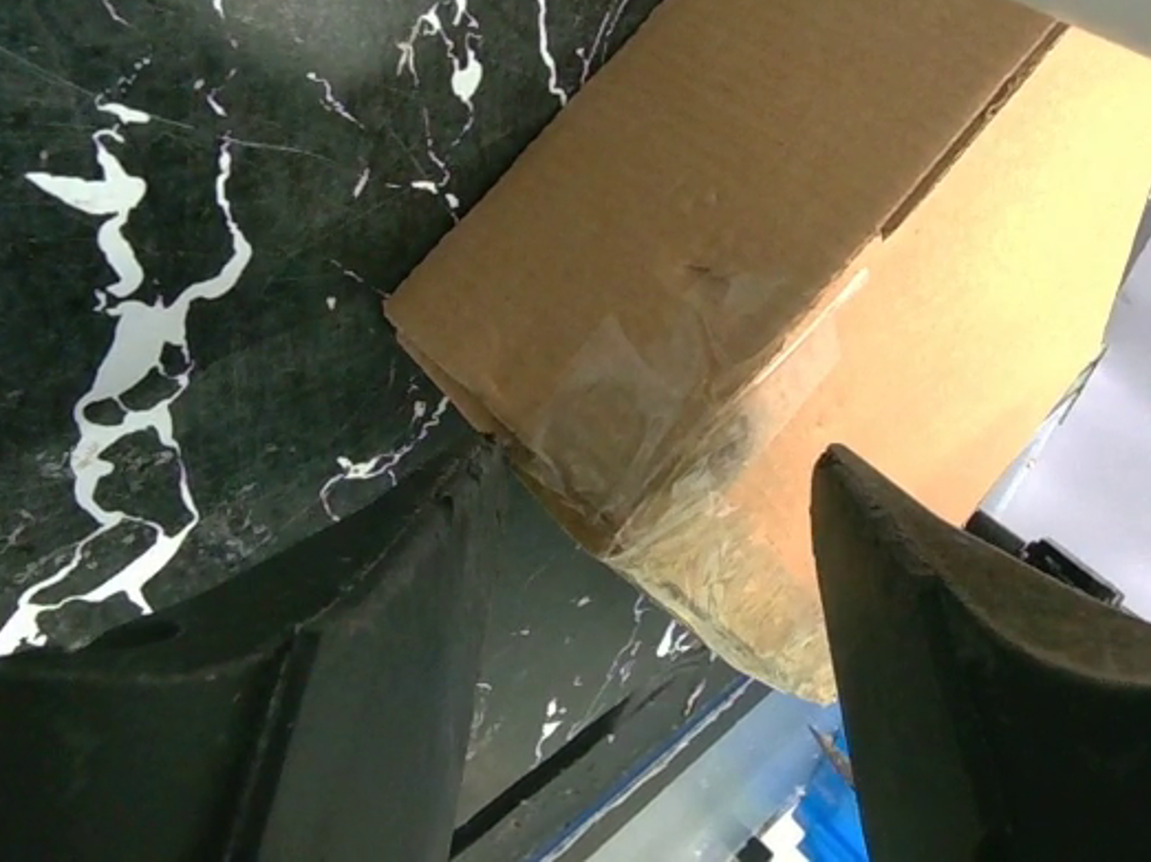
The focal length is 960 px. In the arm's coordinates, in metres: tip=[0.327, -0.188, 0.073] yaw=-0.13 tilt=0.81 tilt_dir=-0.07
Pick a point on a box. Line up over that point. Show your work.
Box: at (786, 261)
Going straight down, the gripper lands at: (653, 455)
Gap right in the image: about 0.029 m
Gap up in the image: about 0.022 m
Image right, in the arm's axes = (cos(yaw), sin(yaw)) = (cos(-0.13), sin(-0.13)) = (0.992, -0.130)
Image up, in the arm's axes = (-sin(yaw), cos(yaw)) = (0.130, 0.992)
Move = gap right * image right + gap up * image up = 0.029 * (0.992, -0.130) + 0.022 * (0.130, 0.992) = (0.032, 0.018) m
New position = tip + move = (0.327, -0.188) + (0.032, 0.018) = (0.359, -0.170) m
Distance to move = sqrt(0.032^2 + 0.018^2) = 0.037 m
Lined up already (within 0.02 m)? 0.037 >= 0.02, so no
